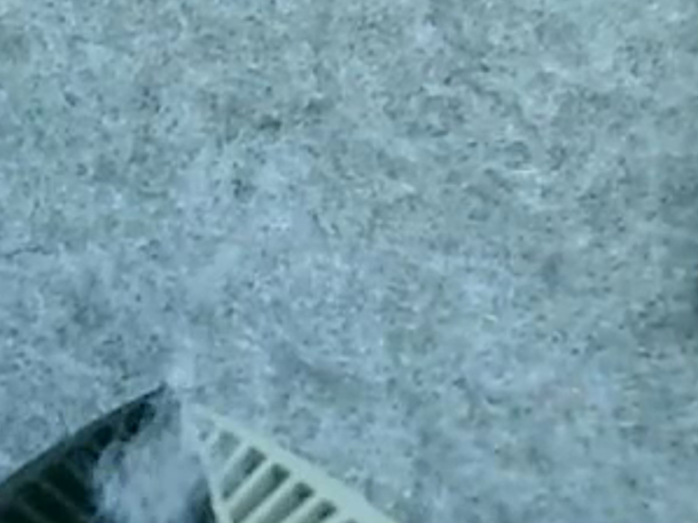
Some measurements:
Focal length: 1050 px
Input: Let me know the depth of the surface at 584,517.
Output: From the lens, the surface at 584,517 is about 0.134 m away.
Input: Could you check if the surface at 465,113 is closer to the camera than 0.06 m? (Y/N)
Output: N
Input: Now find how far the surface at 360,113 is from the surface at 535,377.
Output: The vector from the surface at 535,377 to the surface at 360,113 has a length of 0.039 m.
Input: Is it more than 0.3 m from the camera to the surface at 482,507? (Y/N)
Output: N
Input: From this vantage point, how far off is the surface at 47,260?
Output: The surface at 47,260 is at a depth of 0.127 m.
